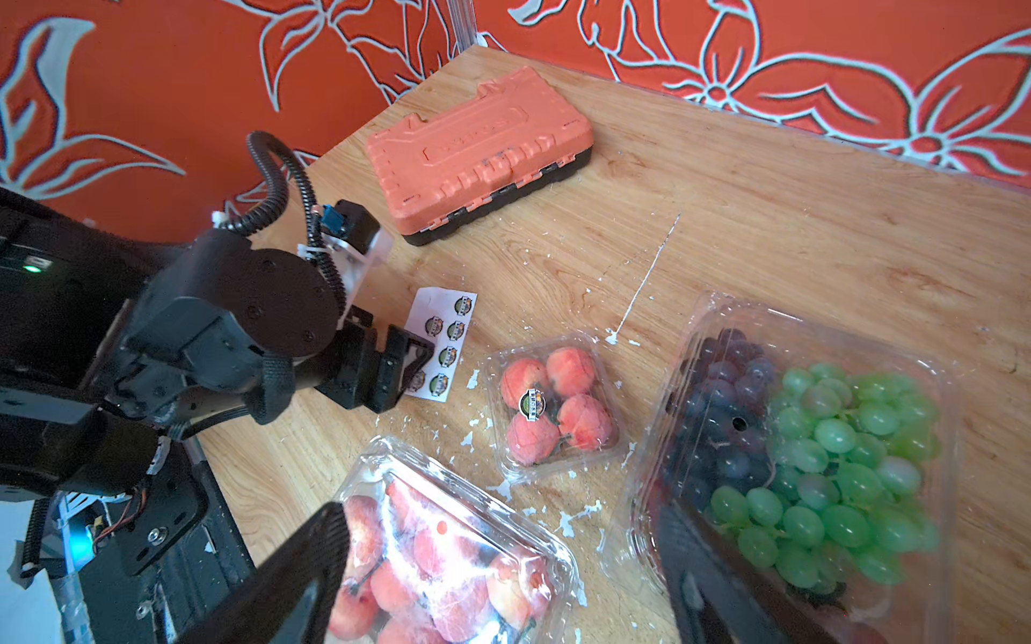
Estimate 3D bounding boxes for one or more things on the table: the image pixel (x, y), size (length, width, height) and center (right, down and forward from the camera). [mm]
- clear plastic fruit container: [552, 410]; [114, 106, 43]; [27, 60, 315] mm

